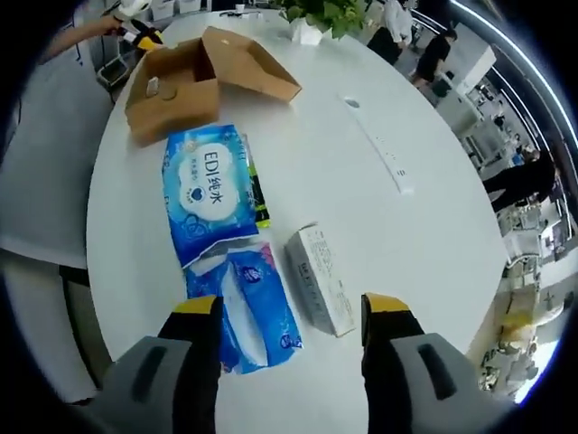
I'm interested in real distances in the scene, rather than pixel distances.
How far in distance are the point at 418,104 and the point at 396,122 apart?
0.32 meters

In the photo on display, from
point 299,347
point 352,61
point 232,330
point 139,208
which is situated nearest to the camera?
point 232,330

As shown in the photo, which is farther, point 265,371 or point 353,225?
point 353,225

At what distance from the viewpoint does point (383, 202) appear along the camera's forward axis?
0.974 ft

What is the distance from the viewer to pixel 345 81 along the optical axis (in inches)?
17.41

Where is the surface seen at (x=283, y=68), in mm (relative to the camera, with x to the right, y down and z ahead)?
(-14, -311, 320)

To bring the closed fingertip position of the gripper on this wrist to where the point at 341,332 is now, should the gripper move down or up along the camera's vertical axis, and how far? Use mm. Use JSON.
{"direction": "down", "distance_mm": 57}

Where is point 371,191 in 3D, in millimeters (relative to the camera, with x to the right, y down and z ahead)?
(138, -39, 300)

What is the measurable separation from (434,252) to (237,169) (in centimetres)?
37.3

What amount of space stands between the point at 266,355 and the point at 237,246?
113 mm

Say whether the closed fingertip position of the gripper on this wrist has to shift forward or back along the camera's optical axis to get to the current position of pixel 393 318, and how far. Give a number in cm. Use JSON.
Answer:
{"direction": "back", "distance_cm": 5.6}

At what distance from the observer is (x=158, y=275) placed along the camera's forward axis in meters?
0.19

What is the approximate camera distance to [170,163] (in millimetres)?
215

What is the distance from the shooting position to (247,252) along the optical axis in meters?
0.18

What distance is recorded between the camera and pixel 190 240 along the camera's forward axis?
0.19 meters

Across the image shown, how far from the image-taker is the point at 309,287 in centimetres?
19.0

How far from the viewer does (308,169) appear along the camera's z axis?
28.9 cm

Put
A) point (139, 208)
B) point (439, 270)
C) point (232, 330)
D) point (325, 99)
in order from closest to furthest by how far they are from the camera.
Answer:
point (232, 330) < point (139, 208) < point (439, 270) < point (325, 99)

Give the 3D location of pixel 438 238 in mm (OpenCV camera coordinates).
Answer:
(302, 49, 298)

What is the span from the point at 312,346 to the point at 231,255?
15.3 centimetres

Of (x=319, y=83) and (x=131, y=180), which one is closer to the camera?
(x=131, y=180)

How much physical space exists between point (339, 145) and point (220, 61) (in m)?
0.28

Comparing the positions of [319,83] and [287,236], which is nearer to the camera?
[287,236]

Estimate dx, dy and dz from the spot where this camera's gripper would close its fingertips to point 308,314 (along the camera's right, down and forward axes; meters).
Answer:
(0.012, 0.067, 0.082)

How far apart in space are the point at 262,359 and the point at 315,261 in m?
0.10

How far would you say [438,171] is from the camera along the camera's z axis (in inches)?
15.08

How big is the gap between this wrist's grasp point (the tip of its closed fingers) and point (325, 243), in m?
0.07
